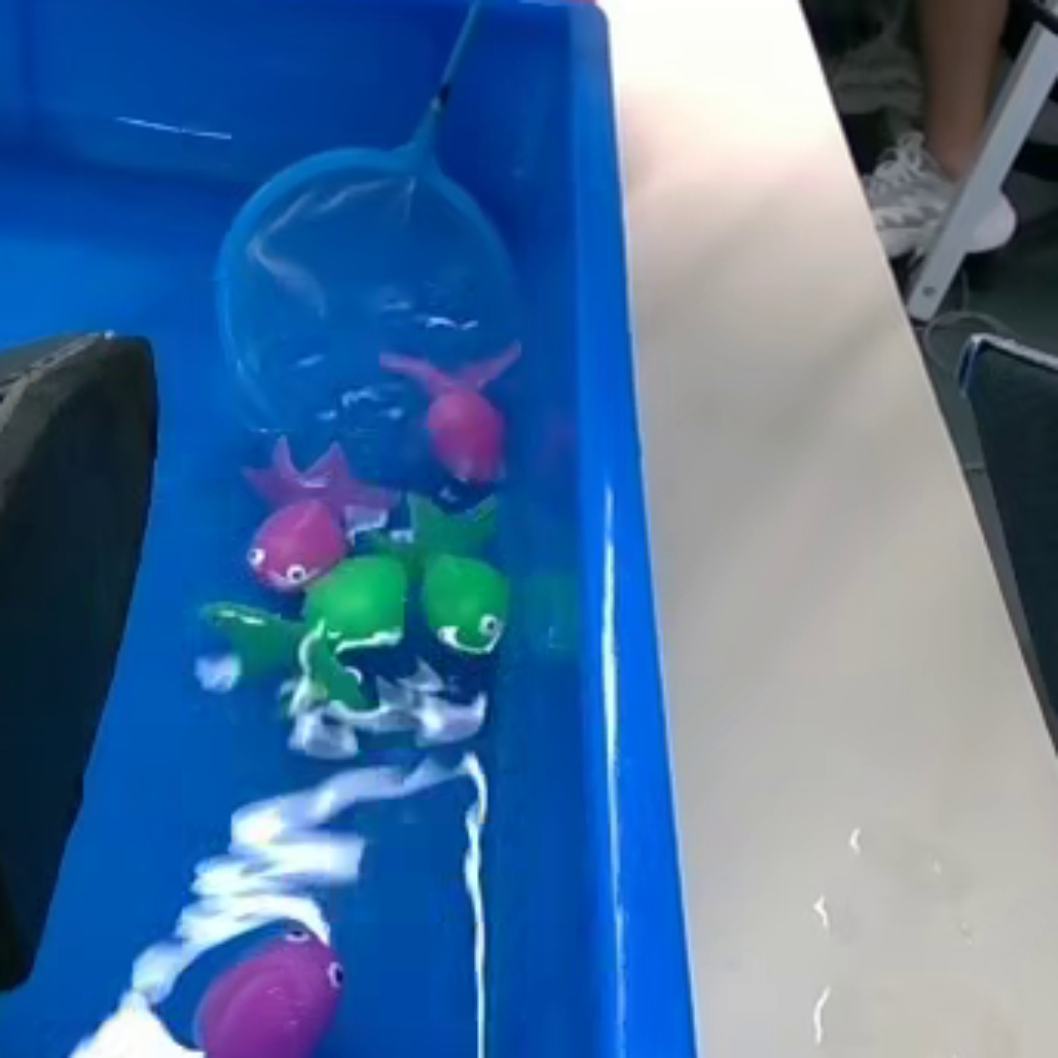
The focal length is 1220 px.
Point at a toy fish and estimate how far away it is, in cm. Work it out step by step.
Position in the image: (390, 596)
Edges: (246, 670), (401, 618)
Size in pixels = √((401 − 246)² + (670 − 618)²) = 163 px
Physical size ≈ 3.1 cm
Depth = focal length × physical size ÷ size in pixels = 1220 × 3.1 ÷ 163 = 23.2 cm
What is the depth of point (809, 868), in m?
0.236
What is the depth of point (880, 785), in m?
0.253
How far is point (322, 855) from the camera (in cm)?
21.0
